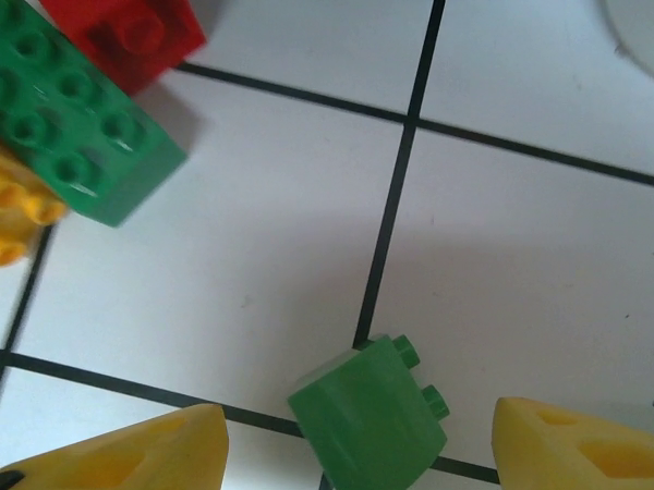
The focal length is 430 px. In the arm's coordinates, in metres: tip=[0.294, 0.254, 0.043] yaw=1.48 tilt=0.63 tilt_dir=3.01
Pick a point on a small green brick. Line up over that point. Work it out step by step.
Small green brick: at (371, 436)
Where the gripper would land: (357, 421)
Gap right in the picture ~ 0.002 m
Gap up in the picture ~ -0.004 m
Picture right, in the arm's axes = (cos(yaw), sin(yaw)) = (cos(1.48), sin(1.48)) = (0.091, 0.996)
Picture up, in the arm's axes = (-sin(yaw), cos(yaw)) = (-0.996, 0.091)
Move = gap right * picture right + gap up * picture up = 0.002 * (0.091, 0.996) + (-0.004) * (-0.996, 0.091) = (0.004, 0.002) m
New position = tip + move = (0.294, 0.254) + (0.004, 0.002) = (0.298, 0.256) m
Length of the move = sqrt(0.004**2 + 0.002**2) = 0.004 m
Lined up before moving (within 0.02 m)? 0.004 < 0.02, so yes
